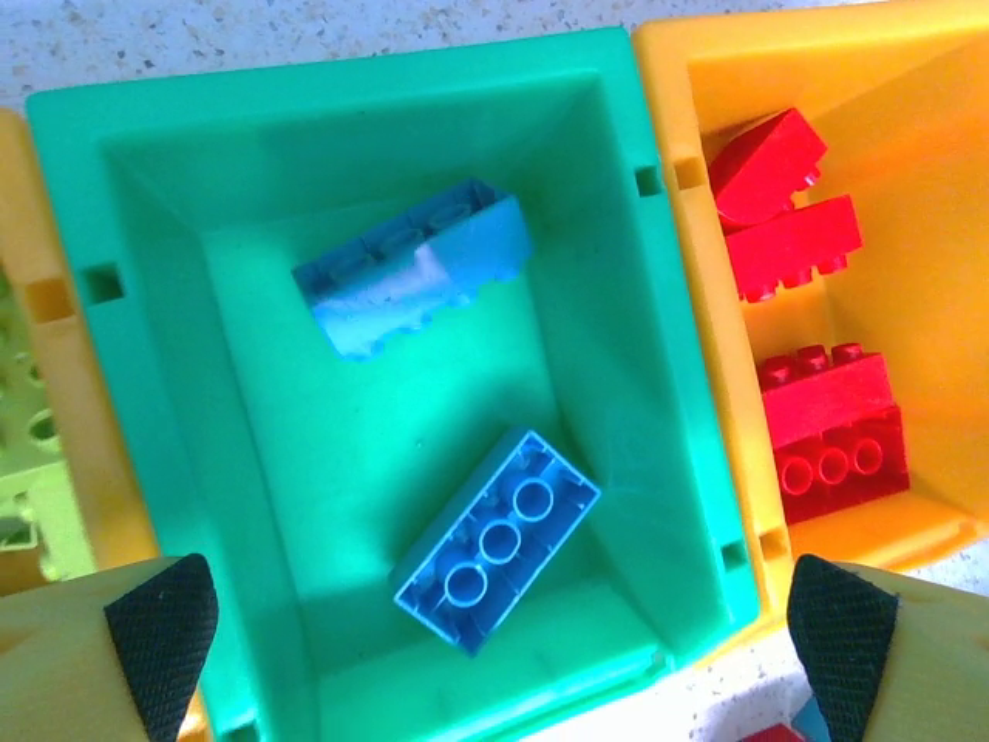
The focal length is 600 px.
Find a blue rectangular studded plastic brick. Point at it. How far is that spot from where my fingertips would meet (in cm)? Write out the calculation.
Where the fingertips would meet: pixel (502, 591), depth ≈ 9.3 cm
Blue rectangular studded plastic brick: pixel (523, 501), depth ≈ 18.5 cm
Ahead = object depth - fingertip depth = 18.5 - 9.3 = 9.2 cm
Right of the fingertips ≈ 0.8 cm
Down from the fingertips ≈ 0.6 cm
Total distance = √(ahead² + right² + down²) = √(9.2² + 0.8² + 0.6²) = 9.3 cm
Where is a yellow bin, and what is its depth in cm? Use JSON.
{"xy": [887, 78], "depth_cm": 18.6}
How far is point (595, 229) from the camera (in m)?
0.151
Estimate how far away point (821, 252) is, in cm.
19.9
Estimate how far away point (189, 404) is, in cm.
12.2
